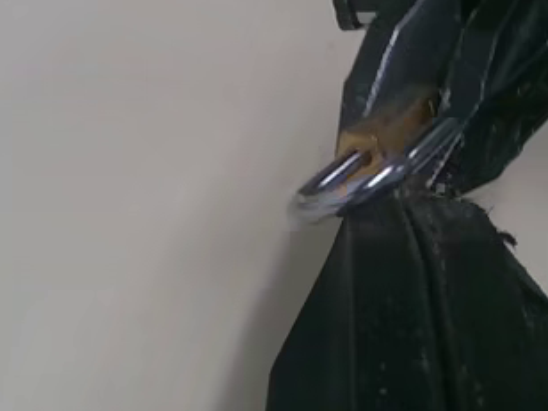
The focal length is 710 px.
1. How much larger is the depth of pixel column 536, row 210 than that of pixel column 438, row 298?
20.2 cm
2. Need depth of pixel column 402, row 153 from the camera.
10.3 cm
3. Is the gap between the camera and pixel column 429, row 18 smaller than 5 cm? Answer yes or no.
no
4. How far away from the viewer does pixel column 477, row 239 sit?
7.8 cm
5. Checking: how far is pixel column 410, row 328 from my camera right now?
6.7 cm
